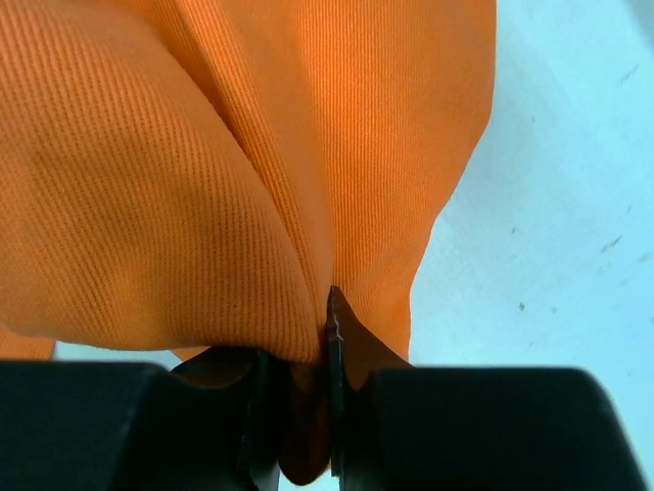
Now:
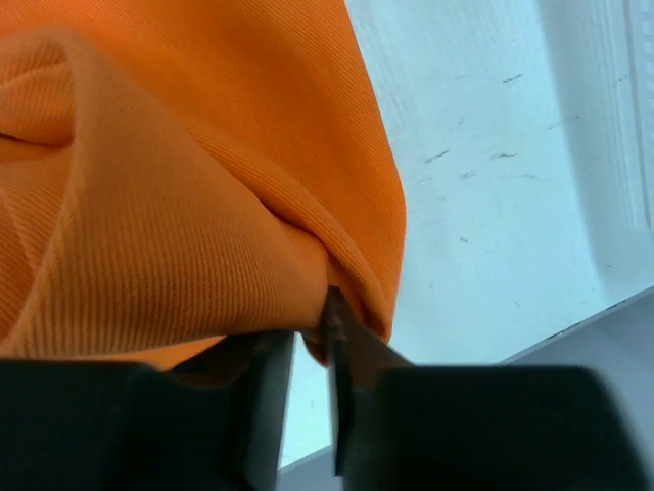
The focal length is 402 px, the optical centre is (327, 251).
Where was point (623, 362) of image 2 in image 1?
out of view
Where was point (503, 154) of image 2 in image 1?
out of view
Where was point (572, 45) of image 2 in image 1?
out of view
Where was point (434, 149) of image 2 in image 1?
[608, 237]
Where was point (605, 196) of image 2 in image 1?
out of view
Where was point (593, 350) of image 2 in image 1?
out of view
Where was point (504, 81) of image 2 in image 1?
out of view
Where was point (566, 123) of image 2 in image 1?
out of view
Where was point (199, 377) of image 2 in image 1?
on the gripper
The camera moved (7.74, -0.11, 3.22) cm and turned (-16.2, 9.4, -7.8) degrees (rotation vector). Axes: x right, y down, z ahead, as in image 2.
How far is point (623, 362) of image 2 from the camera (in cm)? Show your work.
Match in image 1: out of view, so can't triangulate
Depth ≈ 32.7 cm
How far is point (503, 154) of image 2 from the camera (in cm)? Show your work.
Match in image 1: out of view, so can't triangulate
Depth ≈ 24.3 cm
